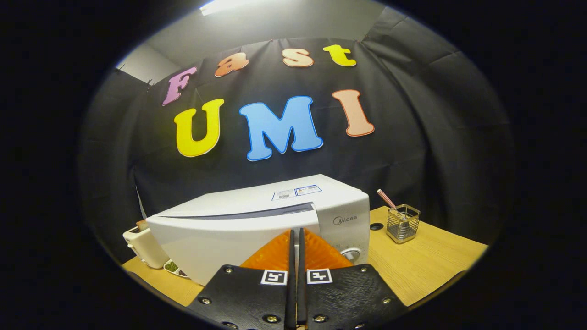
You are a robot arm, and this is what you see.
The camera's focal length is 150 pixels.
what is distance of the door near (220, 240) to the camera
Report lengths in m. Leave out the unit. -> 0.145
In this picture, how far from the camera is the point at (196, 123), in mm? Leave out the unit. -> 590
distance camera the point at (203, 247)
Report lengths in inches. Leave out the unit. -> 5.8
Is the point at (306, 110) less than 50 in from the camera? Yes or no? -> Yes
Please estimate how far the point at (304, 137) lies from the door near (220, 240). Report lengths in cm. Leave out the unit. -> 55.6
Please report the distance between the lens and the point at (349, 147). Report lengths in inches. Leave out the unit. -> 24.5
